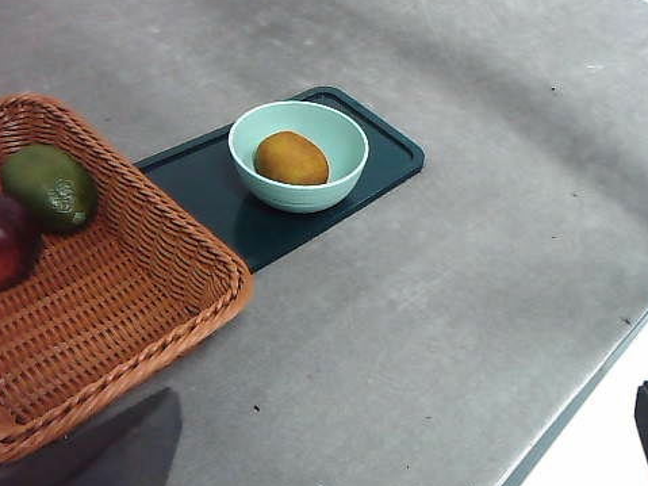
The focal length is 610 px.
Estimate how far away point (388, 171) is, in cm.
61.5
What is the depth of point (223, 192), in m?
0.560
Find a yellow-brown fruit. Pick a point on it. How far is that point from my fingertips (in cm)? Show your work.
Where the fingertips would meet: at (415, 401), depth ~ 12.3 cm
Yellow-brown fruit: at (291, 157), depth ~ 53.5 cm
Ahead = object depth - fingertip depth = 53.5 - 12.3 = 41.2 cm
Right of the fingertips ~ -10.5 cm
Down from the fingertips ~ -11.4 cm
Straight-line distance = sqrt(ahead**2 + right**2 + down**2) = sqrt(41.2**2 + (-10.5)**2 + (-11.4)**2) = 44.0 cm
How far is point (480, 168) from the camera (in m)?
0.648
